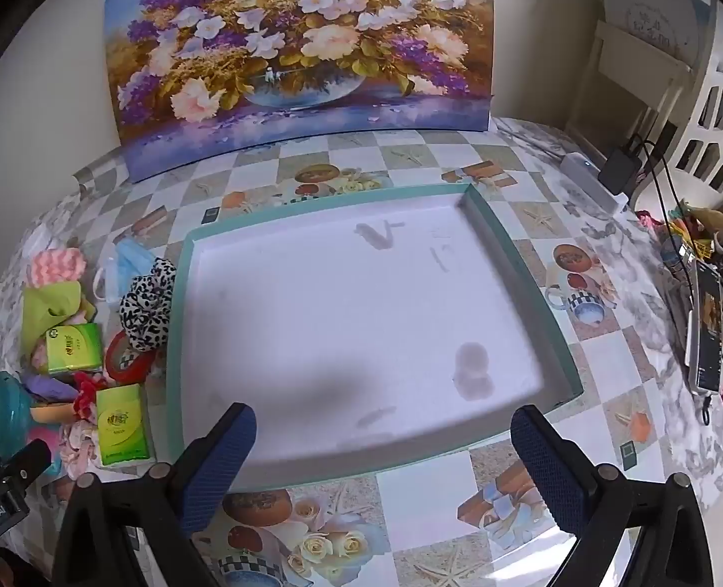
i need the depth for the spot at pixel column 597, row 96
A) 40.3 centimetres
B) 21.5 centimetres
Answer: A) 40.3 centimetres
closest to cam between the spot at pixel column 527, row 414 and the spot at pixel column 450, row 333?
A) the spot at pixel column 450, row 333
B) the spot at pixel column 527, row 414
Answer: B) the spot at pixel column 527, row 414
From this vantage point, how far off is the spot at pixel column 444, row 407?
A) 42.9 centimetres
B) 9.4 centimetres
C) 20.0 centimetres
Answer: C) 20.0 centimetres
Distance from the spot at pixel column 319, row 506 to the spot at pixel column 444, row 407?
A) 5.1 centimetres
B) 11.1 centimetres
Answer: B) 11.1 centimetres
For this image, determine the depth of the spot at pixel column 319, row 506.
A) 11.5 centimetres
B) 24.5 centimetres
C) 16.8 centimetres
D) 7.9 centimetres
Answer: C) 16.8 centimetres
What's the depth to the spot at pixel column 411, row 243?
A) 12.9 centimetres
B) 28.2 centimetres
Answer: B) 28.2 centimetres
